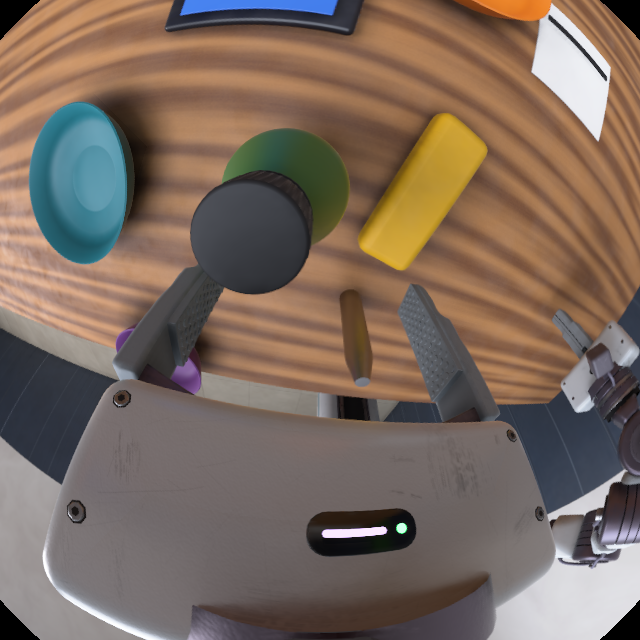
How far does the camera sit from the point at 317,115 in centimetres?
16.5

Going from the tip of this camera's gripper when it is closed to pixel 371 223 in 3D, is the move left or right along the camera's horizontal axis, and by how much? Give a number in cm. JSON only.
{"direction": "right", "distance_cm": 4.3}

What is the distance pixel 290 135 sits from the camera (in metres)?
0.084

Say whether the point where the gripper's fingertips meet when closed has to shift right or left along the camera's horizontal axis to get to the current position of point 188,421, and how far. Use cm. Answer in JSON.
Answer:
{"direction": "left", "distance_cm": 2.4}

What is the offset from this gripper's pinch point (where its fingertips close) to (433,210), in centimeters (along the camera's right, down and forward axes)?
(9.5, -6.9, 4.3)

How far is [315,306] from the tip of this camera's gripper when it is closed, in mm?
143

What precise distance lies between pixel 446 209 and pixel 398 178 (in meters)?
0.049

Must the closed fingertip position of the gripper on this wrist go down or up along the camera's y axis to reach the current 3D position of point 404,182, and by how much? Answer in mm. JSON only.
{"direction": "up", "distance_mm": 87}

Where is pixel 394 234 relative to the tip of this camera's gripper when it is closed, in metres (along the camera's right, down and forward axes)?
(0.063, -0.050, 0.059)

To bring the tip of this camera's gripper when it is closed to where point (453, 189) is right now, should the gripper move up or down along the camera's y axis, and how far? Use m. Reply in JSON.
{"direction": "up", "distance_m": 0.086}

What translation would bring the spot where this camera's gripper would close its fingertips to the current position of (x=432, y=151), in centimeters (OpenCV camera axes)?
(8.7, -10.9, 1.2)

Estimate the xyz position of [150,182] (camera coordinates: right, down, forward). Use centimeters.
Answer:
(-17.0, -13.8, 19.1)

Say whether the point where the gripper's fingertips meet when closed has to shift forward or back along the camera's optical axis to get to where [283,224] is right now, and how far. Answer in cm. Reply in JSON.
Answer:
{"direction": "back", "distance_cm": 9.1}

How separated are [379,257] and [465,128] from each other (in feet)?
0.460

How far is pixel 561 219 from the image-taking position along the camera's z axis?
19.9 centimetres

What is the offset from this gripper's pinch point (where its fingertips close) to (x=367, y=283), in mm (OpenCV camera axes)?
(50, -16, 124)

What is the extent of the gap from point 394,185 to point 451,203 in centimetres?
5.2

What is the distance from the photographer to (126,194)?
0.156m

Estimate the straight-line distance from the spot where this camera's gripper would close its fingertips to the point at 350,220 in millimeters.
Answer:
111

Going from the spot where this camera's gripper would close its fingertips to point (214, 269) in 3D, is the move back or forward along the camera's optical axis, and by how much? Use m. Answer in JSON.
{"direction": "back", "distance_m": 0.085}
